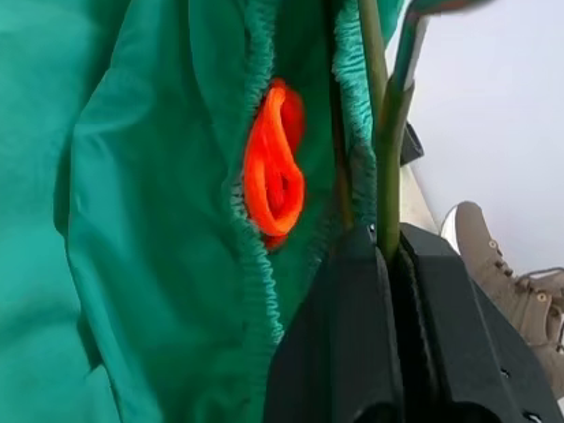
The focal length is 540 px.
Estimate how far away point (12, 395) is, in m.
0.16
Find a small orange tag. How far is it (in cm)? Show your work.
Location: (272, 175)
Endpoints: (273, 79), (273, 247)
Apparent size = 247 - 79 = 168 px
Real size ~ 4.4 cm
Depth = focal length * real size / apparent size = 540 * 4.4 / 168 = 14.1 cm
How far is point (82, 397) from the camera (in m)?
0.18
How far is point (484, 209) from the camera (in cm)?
74.6
